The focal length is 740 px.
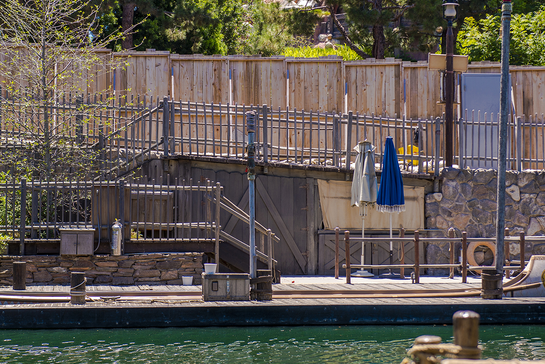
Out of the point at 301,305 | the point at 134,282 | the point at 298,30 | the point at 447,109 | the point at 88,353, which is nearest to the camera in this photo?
the point at 88,353

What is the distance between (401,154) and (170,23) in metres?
11.8

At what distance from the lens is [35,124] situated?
16.7 m

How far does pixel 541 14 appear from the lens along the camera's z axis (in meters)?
25.1

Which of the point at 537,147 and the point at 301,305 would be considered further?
the point at 537,147

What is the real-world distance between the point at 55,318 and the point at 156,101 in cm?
936

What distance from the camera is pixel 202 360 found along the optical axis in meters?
9.32

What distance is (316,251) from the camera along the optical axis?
55.3 ft

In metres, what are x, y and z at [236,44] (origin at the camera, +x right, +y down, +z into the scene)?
(-1.54, -5.96, 31.67)

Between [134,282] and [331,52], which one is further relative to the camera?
[331,52]

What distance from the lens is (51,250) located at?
13940mm

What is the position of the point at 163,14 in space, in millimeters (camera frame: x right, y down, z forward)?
(-3877, -5948, 25945)

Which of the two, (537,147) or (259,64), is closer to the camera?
(537,147)

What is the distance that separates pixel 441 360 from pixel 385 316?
813cm

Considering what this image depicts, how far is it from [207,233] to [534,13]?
17046 millimetres

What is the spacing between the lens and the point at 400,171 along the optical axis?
1601cm

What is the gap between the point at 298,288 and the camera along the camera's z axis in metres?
13.1

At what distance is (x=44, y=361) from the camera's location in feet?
29.7

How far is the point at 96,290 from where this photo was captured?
12536mm

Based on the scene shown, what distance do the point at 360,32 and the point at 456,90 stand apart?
6461 mm

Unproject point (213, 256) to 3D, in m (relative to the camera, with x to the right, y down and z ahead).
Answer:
(-1.21, 1.52, 15.12)

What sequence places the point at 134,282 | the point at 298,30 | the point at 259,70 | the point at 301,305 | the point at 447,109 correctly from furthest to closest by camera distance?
the point at 298,30
the point at 259,70
the point at 447,109
the point at 134,282
the point at 301,305

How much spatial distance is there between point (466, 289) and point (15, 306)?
7.35 m
